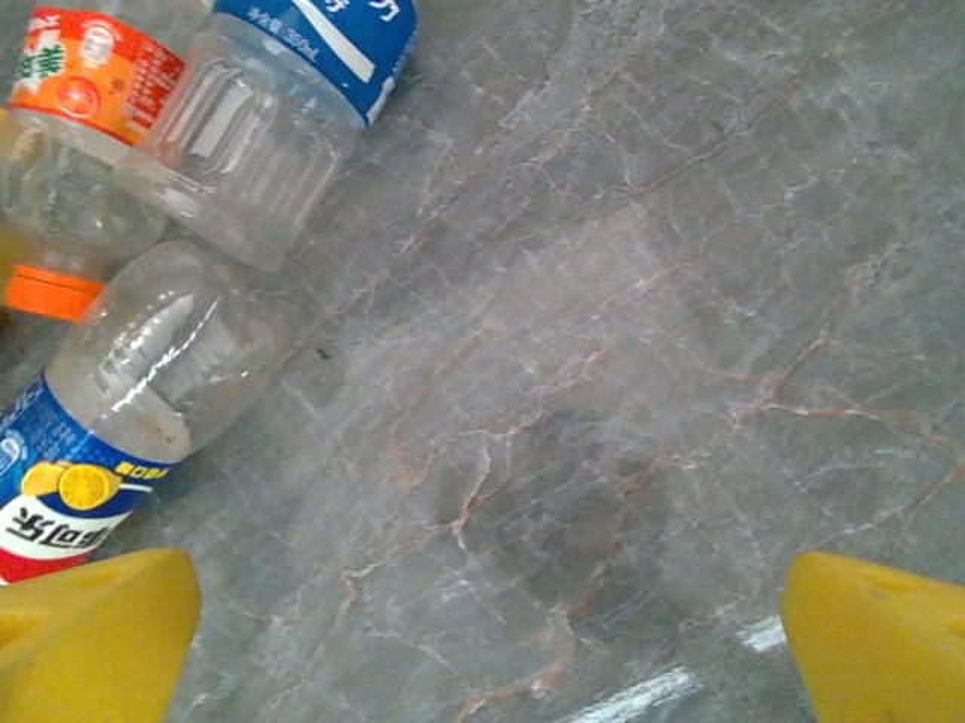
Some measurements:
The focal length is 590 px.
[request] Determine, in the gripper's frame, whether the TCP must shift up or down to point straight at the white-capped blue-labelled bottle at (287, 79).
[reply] up
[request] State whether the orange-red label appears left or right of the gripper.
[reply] left
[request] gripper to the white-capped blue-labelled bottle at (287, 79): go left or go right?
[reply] left
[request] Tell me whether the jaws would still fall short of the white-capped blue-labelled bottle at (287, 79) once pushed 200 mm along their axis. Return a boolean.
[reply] false
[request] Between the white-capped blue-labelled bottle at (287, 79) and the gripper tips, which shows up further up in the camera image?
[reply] the white-capped blue-labelled bottle at (287, 79)
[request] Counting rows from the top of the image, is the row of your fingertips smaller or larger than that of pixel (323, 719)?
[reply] smaller
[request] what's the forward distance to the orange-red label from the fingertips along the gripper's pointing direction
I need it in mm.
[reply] 166 mm
